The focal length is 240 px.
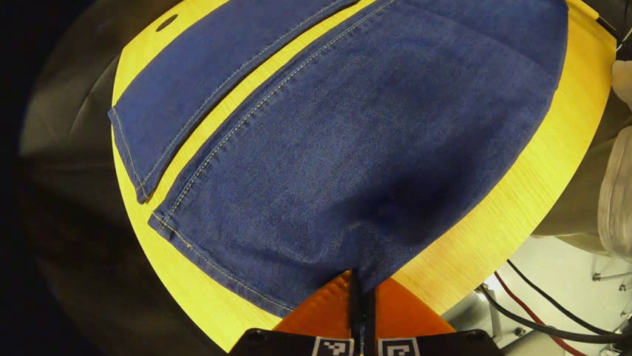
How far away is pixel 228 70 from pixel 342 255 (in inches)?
7.79

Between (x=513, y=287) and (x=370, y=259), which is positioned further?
(x=513, y=287)

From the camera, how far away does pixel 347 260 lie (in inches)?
5.11

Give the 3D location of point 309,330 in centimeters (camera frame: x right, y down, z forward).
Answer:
(-0.7, 7.0, 7.8)

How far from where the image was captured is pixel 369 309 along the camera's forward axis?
0.308 feet

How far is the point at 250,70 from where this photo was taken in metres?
0.18

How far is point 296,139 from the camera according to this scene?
0.489 feet

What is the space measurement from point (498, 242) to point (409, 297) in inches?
2.90

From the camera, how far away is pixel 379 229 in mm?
128

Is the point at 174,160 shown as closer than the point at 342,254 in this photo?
No

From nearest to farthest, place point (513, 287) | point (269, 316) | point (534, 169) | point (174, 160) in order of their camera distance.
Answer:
point (534, 169)
point (269, 316)
point (174, 160)
point (513, 287)

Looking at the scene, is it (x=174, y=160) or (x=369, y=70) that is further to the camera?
(x=174, y=160)

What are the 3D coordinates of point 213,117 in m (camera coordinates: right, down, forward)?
(-0.090, -0.058, 0.186)

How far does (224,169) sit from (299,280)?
9.9 centimetres

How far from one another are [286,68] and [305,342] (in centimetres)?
18.6

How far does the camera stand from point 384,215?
0.13 metres

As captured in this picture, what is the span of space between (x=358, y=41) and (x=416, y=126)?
0.09m

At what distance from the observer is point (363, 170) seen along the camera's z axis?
0.441ft

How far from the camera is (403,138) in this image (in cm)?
13.1

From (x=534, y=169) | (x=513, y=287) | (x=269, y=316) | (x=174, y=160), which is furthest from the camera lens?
(x=513, y=287)

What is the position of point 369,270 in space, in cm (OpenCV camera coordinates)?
(2.9, 6.0, 12.3)

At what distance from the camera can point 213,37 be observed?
20.8cm

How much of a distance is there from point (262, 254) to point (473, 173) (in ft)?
0.47
